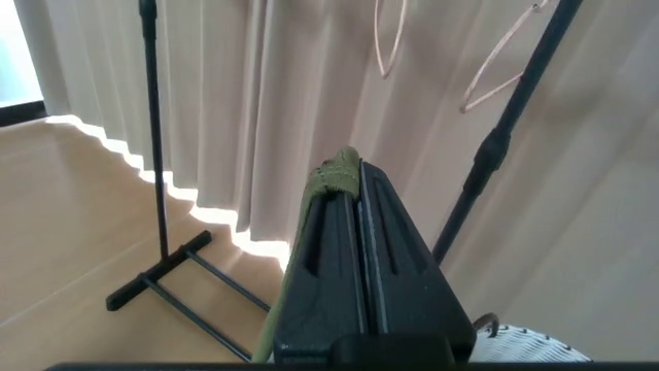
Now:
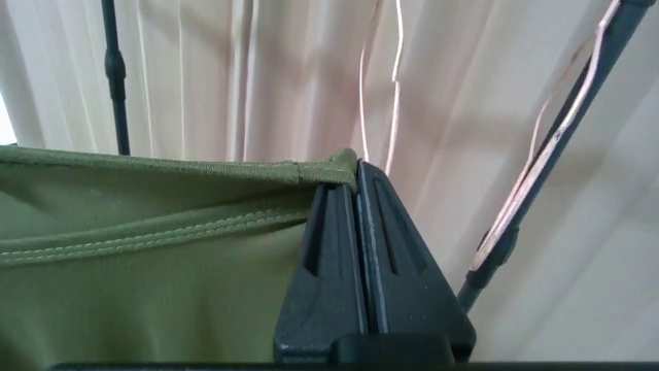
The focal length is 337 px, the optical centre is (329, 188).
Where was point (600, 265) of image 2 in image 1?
[598, 203]
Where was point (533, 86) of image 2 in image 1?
[538, 23]
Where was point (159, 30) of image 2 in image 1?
out of view
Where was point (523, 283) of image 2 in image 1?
[524, 224]
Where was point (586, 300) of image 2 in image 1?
[583, 239]
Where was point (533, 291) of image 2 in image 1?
[534, 231]
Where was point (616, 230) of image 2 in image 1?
[614, 167]
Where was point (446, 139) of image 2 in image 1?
[453, 81]
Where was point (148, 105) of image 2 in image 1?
[171, 58]
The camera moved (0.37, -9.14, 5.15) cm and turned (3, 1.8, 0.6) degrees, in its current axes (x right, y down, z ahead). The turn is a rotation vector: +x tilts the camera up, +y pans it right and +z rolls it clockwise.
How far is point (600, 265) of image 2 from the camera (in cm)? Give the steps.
In image 1: (598, 203)
Lens distortion: small
With the camera's turn undone = (598, 203) rotated by (-3, -1.8, -0.6) degrees = (582, 217)
Disparity in y = 217 - 265 = -48 px
Pixels from centre = 217 - 188 = 29 px
Depth = (focal length · move down - pixels from centre · move ahead) / disparity = (337 · (-9.14) - 29 · 5.15) / (-48) = (-3080.18 - 149.35) / (-48) = -3229.53 / (-48) = 67.3 cm
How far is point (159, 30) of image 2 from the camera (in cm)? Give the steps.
In image 1: out of view, so can't triangulate
Estimated depth ≈ 77.0 cm
